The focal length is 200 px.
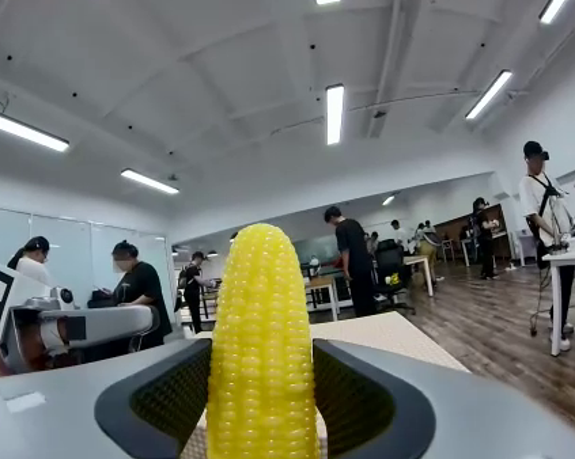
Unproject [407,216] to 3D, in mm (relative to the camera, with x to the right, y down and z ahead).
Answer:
(3810, -420, 6170)

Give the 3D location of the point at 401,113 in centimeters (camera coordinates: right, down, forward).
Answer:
(220.5, -219.0, 342.9)

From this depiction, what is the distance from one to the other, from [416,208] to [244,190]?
5127 millimetres

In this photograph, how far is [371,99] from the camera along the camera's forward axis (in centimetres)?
314.0

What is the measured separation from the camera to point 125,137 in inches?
101.39

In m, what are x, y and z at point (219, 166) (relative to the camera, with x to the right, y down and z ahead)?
(-1.544, -1.474, 4.459)

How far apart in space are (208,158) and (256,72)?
215.1cm

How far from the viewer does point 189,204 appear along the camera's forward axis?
478.1 centimetres

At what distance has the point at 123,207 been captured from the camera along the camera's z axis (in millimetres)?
3416

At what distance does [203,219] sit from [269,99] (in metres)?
3.079

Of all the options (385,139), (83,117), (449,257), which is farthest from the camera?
(449,257)

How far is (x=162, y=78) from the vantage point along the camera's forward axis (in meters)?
2.021

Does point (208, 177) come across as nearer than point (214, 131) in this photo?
No

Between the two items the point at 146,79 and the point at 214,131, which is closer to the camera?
the point at 146,79

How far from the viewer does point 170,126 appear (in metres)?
2.908

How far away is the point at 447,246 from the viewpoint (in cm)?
554.3

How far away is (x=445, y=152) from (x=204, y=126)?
4.854 meters

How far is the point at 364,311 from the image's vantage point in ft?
8.815

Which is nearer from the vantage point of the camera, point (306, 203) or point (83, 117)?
point (83, 117)

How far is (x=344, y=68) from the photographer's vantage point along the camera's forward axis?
249.6 centimetres

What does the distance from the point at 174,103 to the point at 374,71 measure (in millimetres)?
2994

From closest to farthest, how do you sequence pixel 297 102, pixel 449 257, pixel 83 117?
pixel 83 117, pixel 297 102, pixel 449 257

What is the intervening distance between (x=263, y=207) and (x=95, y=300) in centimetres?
363.4
